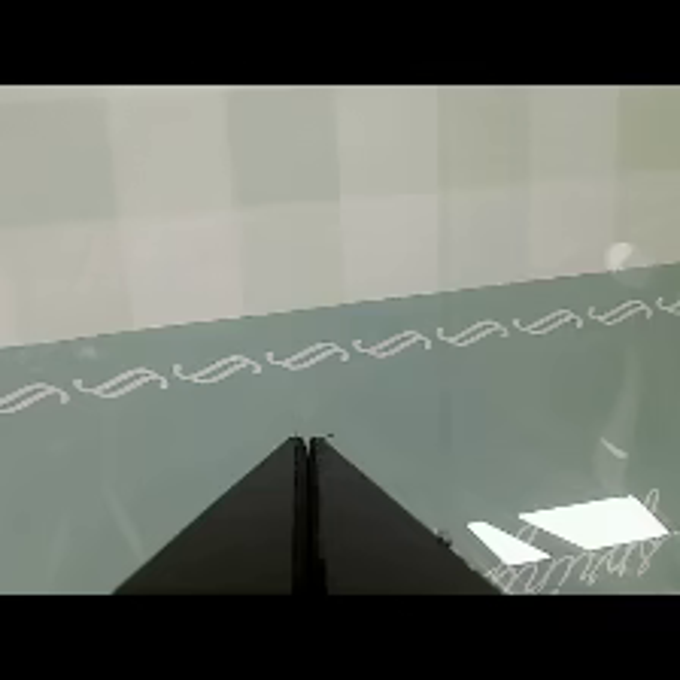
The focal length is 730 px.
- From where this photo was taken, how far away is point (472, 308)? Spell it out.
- Eleven inches.
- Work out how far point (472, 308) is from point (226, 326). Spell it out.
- Four inches.
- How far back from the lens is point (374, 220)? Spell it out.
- Eleven inches.
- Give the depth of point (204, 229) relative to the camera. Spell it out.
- Ten inches.
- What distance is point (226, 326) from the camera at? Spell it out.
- Ten inches.
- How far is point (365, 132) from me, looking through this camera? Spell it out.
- Ten inches.
